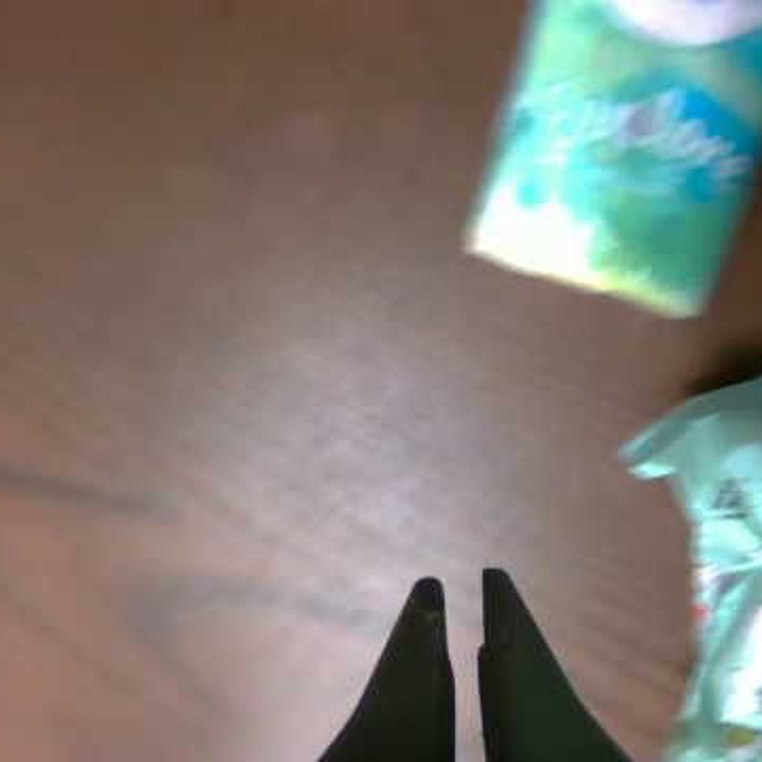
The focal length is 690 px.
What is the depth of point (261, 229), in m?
0.188
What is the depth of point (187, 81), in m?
0.183
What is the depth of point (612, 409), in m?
0.178
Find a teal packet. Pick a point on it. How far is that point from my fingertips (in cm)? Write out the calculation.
Where the fingertips would meet: pixel (441, 630), depth ≈ 9.5 cm
Teal packet: pixel (652, 77), depth ≈ 13.4 cm
Forward = object depth − fingertip depth = 13.4 − 9.5 = 3.9 cm
Right of the fingertips ≈ 4.1 cm
Down from the fingertips ≈ -9.4 cm
Straight-line distance = √(forward² + right² + down²) = √(3.9² + 4.1² + (-9.4)²) = 11.0 cm
